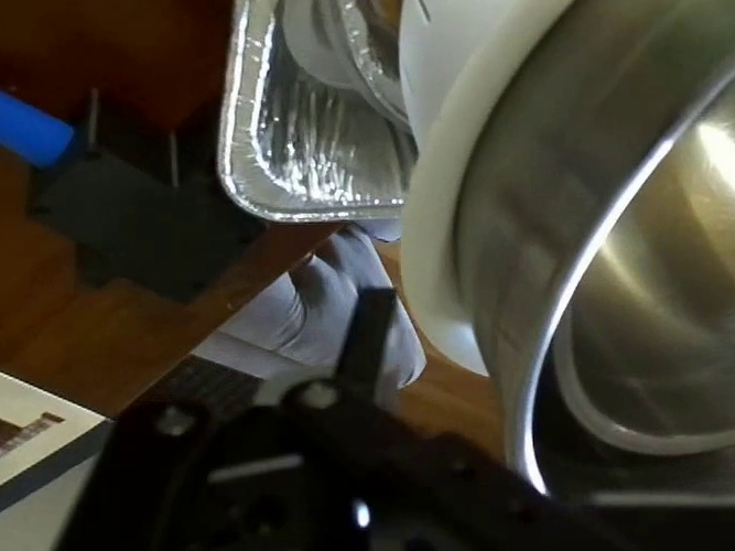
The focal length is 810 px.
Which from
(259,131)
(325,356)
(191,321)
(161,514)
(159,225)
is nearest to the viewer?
(161,514)

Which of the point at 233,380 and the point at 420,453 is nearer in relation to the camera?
the point at 420,453

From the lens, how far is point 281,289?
3.598 feet

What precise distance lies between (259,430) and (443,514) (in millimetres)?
40

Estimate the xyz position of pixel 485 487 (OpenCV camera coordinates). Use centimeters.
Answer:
(1.3, 2.3, 8.9)

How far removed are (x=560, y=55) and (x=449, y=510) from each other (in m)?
0.12

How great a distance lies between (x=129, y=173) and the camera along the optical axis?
13.50 inches

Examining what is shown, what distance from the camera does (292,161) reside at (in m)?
0.36

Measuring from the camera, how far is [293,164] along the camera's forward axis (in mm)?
360

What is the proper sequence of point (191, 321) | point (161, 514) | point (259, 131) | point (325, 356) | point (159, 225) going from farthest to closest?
1. point (325, 356)
2. point (191, 321)
3. point (159, 225)
4. point (259, 131)
5. point (161, 514)

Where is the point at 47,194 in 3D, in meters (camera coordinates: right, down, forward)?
(-0.128, -0.033, 0.344)

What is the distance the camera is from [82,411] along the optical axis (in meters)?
0.52

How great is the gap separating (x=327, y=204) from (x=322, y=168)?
0.02m

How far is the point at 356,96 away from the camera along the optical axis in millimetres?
395

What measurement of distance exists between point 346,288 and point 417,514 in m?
1.13

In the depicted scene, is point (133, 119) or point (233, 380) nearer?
point (133, 119)

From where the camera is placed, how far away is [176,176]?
0.36 metres

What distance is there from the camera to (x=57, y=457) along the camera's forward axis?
54.4cm

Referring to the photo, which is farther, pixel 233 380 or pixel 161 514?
pixel 233 380

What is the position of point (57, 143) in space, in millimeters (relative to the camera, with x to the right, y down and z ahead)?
(-124, -54, 342)

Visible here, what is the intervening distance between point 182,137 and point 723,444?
26.3cm

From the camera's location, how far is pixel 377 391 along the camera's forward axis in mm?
129
